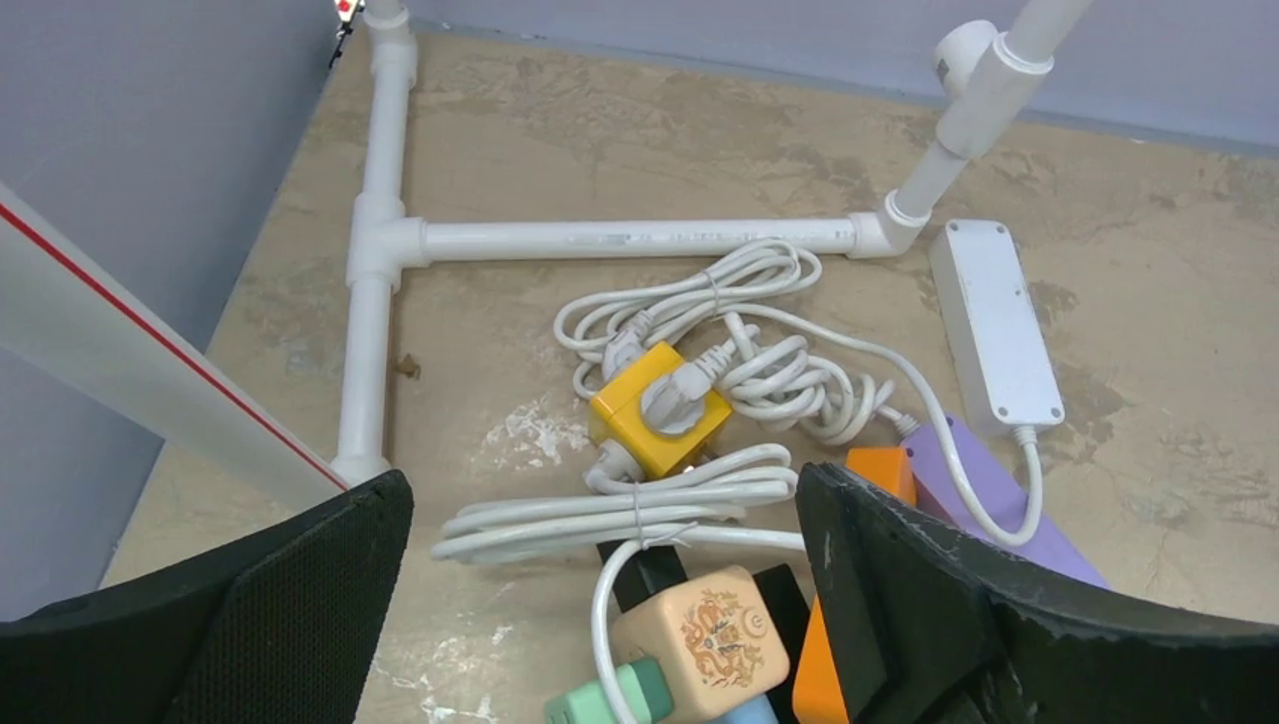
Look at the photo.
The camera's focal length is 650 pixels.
> When the yellow socket cube near column 635, row 391 and the white power strip are slid together sideways, which edge of the yellow socket cube near column 635, row 391 makes contact, right or left?
Right.
> If the gripper were lined up over the white power strip but meant to reach the white plug, which way should it shift in the image, left or right?
Left.
